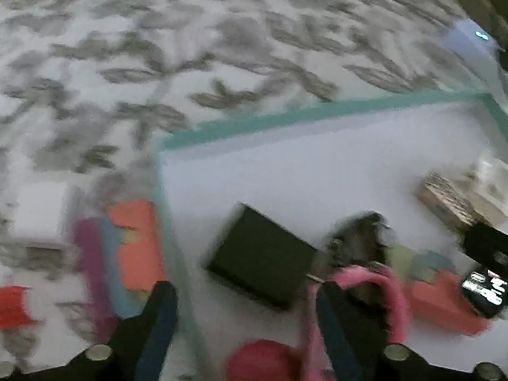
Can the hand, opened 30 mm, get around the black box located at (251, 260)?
No
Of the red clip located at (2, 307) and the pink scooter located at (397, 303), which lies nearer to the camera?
Pretty sure it's the pink scooter.
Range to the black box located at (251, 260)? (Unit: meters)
It's about 0.165 m away.
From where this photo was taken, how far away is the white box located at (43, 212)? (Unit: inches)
I'd estimate 7.0 in.
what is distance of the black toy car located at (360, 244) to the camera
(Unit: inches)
I'd say 6.2 in.
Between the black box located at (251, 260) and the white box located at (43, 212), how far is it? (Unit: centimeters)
12.9 cm or so.
